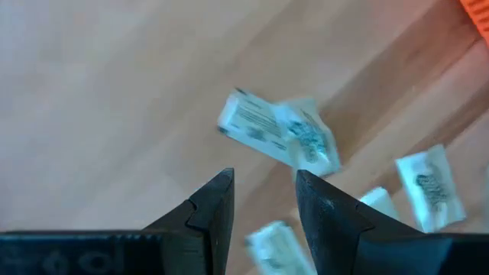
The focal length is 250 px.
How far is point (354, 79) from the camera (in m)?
0.184
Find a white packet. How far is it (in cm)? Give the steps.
Pixel: (423, 167)
Edge pixels: (418, 152), (445, 226)
Size in the image = √((445 − 418)² + (226 − 152)²) = 79 px
Physical size ≈ 6.2 cm
Distance from the camera = focal length × physical size / size in the image = 250 × 6.2 / 79 = 19.6 cm
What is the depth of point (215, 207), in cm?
7.0
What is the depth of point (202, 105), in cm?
18.2
